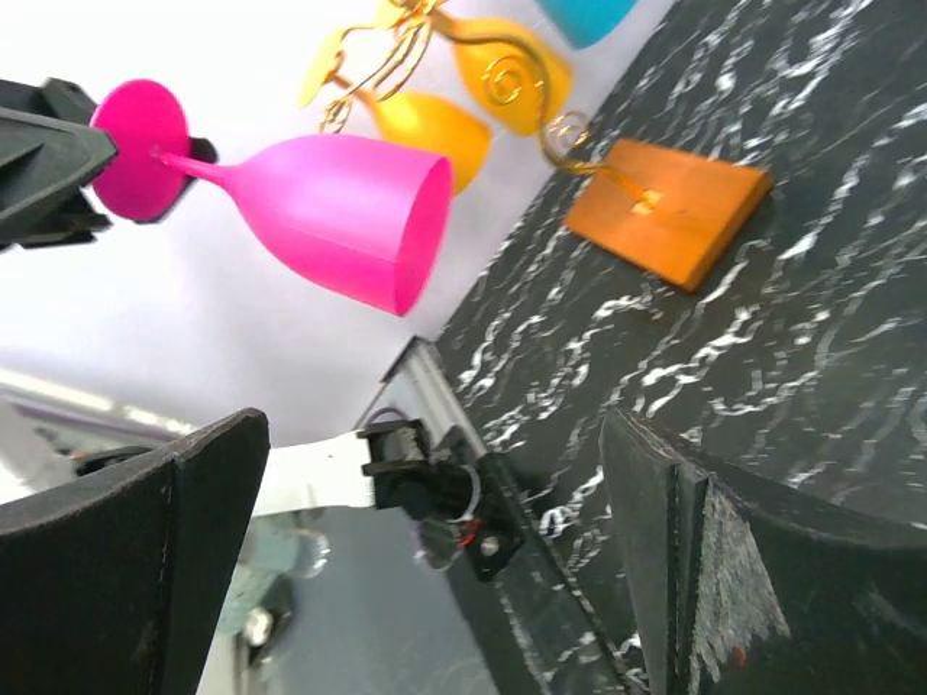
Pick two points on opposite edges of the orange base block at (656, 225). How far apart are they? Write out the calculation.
Real size ≈ 12.3 cm
Edges: (636, 264), (693, 155)
Size in pixels = √((693 - 636)² + (264 - 155)²) = 123 px
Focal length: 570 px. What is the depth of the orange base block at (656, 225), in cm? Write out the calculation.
Distance from the camera = focal length × real size / size in pixels = 570 × 12.3 / 123 = 57.0 cm
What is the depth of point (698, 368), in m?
0.49
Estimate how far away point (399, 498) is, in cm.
56.8
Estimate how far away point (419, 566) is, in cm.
68.2
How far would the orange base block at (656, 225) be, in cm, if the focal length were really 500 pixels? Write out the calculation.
Distance from the camera = focal length × real size / size in pixels = 500 × 12.3 / 123 = 50.0 cm
